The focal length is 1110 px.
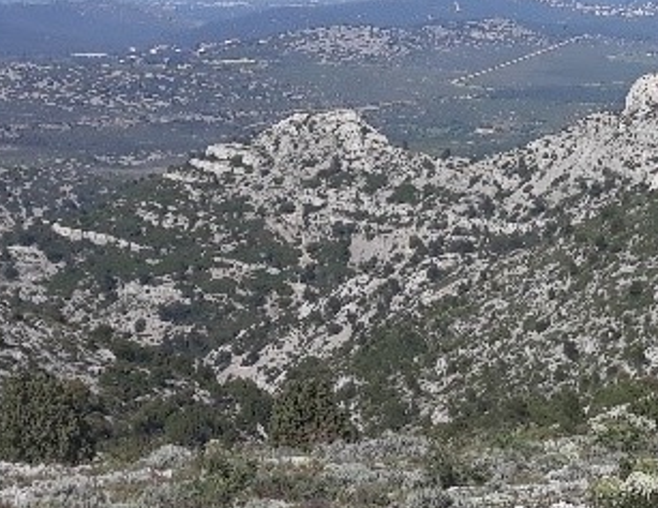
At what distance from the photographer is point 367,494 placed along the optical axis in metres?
17.9

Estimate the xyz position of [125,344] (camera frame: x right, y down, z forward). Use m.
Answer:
(-11.60, 5.27, 67.16)

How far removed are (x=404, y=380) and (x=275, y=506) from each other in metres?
42.0

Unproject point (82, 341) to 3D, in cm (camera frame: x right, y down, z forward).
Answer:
(-1307, 478, 6274)

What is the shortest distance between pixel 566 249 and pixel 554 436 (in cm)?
4598

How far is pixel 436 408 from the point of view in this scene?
166 feet

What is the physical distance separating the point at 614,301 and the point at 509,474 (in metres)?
37.1

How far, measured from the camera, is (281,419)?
94.9 feet

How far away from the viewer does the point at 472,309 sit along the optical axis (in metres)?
67.4

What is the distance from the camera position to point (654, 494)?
41.6 ft

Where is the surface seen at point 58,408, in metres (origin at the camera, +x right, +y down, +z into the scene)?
(-6.41, 3.74, 28.11)

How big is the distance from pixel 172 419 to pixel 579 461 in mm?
25905

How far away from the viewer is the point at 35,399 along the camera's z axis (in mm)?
28743

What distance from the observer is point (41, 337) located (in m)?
58.3

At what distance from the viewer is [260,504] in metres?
17.4

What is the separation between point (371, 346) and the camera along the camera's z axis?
229 feet

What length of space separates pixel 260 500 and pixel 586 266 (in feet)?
158

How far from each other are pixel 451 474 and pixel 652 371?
93.2 feet
